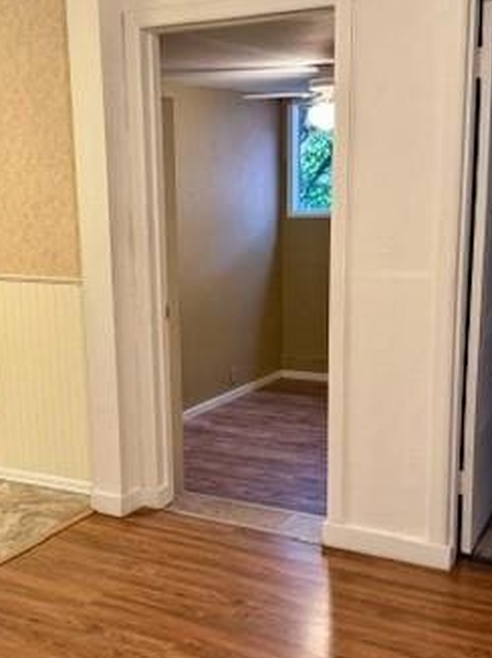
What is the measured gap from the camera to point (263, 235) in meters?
6.82

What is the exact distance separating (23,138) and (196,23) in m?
0.97

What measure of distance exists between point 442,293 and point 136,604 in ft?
5.12

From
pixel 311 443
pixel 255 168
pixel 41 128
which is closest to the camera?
pixel 41 128

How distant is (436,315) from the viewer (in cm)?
320

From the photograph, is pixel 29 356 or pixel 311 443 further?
pixel 311 443

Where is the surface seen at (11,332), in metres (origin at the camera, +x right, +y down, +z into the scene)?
(-1.13, 0.02, 4.14)

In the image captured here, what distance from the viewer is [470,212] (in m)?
3.18

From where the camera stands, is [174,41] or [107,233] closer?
[107,233]

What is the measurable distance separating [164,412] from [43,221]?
3.37ft

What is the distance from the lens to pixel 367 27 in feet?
10.4

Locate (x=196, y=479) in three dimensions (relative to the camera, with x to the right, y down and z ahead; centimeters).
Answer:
(-26, 78, 447)

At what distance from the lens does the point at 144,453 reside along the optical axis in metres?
3.90

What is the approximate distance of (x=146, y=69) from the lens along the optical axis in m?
3.66

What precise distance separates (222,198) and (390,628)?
13.0 feet

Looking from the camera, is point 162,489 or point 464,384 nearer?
point 464,384

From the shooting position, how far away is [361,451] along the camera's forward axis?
3.41 metres

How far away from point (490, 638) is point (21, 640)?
5.03 ft

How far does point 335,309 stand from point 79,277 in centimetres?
121

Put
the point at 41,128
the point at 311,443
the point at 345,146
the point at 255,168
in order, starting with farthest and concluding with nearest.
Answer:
1. the point at 255,168
2. the point at 311,443
3. the point at 41,128
4. the point at 345,146

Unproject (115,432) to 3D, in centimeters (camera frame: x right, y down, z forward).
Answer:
(-57, 46, 376)

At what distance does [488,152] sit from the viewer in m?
3.16

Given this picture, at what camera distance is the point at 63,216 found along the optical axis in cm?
388
